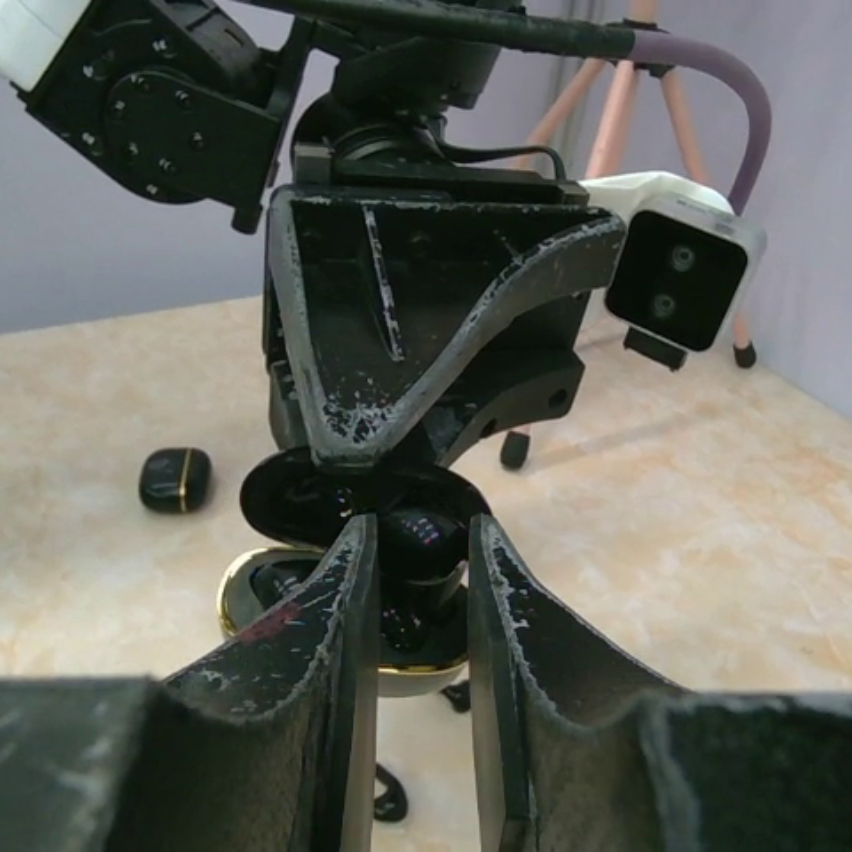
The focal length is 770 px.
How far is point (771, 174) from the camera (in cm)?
71.1
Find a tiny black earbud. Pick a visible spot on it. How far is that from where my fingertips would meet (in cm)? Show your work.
Where the fingertips would meet: pixel (429, 537), depth ≈ 14.9 cm
Tiny black earbud: pixel (174, 471), depth ≈ 49.3 cm
Ahead = object depth - fingertip depth = 49.3 - 14.9 = 34.4 cm
Right of the fingertips ≈ -17.3 cm
Down from the fingertips ≈ 0.5 cm
Total distance = sqrt(ahead^2 + right^2 + down^2) = sqrt(34.4^2 + (-17.3)^2 + 0.5^2) = 38.5 cm
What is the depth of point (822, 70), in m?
0.65
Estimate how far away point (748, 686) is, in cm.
43.4
